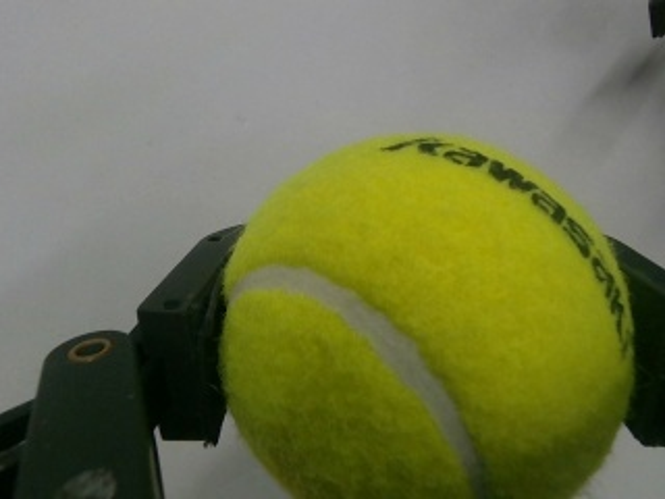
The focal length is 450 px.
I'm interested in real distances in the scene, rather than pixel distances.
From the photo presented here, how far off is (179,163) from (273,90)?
54 mm

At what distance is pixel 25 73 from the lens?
18.6 cm

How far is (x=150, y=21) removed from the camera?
0.205 meters

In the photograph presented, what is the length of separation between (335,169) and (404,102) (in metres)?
0.178

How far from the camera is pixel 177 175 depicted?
183mm

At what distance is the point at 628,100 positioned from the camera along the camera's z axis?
247mm

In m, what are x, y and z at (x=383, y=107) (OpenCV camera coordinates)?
(0.024, -0.068, 0.213)

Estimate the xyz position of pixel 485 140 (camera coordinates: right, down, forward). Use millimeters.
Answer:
(75, -54, 218)

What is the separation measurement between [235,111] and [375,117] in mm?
63

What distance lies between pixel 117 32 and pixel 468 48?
0.559 feet

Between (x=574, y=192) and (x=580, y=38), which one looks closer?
(x=574, y=192)

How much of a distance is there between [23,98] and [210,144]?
0.073 meters

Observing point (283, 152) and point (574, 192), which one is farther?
point (574, 192)

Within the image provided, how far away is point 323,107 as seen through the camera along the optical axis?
20.7 centimetres

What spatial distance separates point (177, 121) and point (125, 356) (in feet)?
0.471

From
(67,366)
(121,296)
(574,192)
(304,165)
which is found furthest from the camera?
(574,192)

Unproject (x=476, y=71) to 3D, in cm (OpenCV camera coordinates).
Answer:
(7.6, -9.3, 23.2)

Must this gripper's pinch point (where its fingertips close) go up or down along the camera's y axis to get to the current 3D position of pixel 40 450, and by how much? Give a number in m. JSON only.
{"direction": "down", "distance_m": 0.021}

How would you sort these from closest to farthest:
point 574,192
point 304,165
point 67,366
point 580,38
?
point 67,366
point 304,165
point 574,192
point 580,38

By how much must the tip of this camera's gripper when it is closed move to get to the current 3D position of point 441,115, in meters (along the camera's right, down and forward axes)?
(0.037, -0.068, 0.107)

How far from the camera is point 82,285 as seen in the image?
163 millimetres

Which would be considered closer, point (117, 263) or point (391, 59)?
point (117, 263)

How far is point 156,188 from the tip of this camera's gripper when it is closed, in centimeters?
11.2

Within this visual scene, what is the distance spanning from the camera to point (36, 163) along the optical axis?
0.175m

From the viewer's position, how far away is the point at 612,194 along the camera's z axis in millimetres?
222

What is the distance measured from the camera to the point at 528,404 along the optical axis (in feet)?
0.143

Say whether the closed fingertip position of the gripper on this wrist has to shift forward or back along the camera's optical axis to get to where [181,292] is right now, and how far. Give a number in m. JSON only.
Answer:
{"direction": "back", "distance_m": 0.034}
